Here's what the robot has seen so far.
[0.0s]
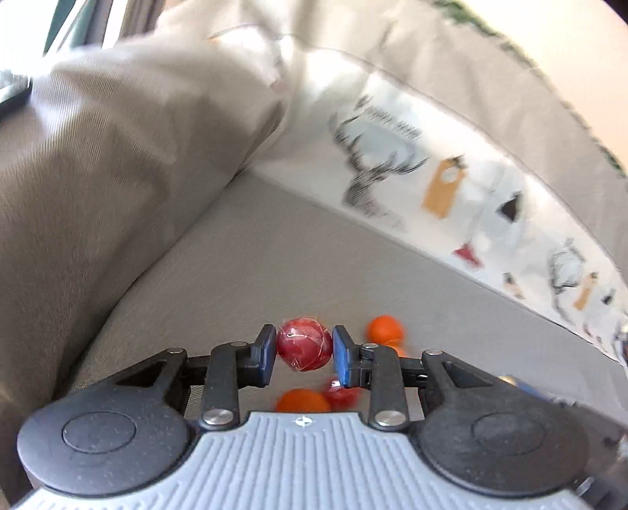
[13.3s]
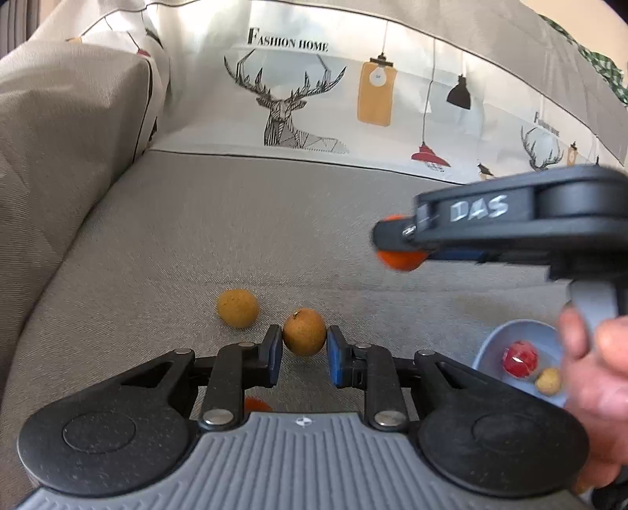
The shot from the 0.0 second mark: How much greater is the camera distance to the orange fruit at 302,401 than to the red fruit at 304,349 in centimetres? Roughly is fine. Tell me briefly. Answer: 5 cm.
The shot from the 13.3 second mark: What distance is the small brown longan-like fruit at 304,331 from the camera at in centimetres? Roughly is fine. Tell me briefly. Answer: The camera is 14 cm from the small brown longan-like fruit at 304,331.
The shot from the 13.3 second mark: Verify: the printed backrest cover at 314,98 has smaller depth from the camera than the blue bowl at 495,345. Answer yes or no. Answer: no
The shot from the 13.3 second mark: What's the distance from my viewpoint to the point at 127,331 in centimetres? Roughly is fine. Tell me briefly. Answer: Approximately 16 cm.
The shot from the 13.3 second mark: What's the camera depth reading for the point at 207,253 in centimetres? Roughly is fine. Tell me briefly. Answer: I'd say 23 cm.
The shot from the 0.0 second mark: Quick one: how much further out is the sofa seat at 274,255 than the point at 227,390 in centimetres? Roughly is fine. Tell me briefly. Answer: The sofa seat at 274,255 sits 24 cm further back.
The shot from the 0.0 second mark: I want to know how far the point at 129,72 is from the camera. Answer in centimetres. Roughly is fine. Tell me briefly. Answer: The depth is 14 cm.
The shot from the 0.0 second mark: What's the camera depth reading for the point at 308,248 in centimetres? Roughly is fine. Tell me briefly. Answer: Approximately 35 cm.
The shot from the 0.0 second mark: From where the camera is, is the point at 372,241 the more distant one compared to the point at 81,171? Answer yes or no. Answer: yes
